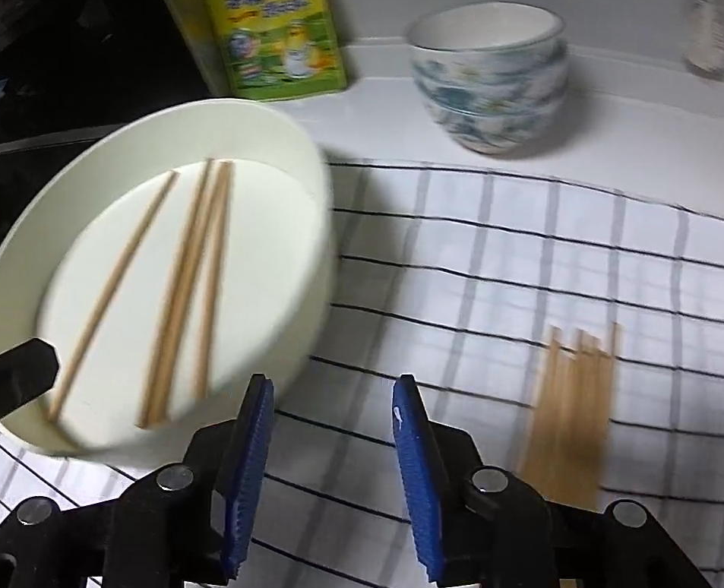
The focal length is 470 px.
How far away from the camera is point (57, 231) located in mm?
354

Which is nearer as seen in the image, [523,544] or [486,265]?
[523,544]

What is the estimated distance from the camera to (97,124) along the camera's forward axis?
527mm

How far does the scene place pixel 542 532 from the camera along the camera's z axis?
6.5cm

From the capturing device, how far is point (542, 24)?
29.0 cm

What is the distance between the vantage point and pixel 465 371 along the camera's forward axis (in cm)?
26.7

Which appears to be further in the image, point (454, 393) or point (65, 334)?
point (65, 334)

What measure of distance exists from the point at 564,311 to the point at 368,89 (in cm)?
30.1

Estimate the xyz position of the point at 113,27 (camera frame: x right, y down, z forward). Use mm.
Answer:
(-257, -280, 380)

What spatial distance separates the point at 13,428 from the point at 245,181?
0.254 meters

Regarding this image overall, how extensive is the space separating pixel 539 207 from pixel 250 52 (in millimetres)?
331

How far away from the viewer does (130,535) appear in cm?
6.0

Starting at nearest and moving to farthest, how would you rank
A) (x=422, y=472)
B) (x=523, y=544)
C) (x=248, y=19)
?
(x=523, y=544)
(x=422, y=472)
(x=248, y=19)

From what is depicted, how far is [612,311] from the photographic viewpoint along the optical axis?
0.266 metres

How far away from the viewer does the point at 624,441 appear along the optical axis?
22.4 centimetres

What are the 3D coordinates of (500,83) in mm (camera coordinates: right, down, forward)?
(93, -137, 276)

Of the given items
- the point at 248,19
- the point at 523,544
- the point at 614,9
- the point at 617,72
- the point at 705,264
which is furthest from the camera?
the point at 248,19

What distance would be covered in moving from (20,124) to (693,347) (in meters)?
0.885

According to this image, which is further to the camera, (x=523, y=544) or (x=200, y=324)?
(x=200, y=324)

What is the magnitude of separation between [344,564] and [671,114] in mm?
455

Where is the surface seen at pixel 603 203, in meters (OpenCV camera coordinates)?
(0.163, -0.059, 0.279)

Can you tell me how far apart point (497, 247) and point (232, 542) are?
272mm

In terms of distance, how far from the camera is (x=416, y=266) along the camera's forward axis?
1.021ft
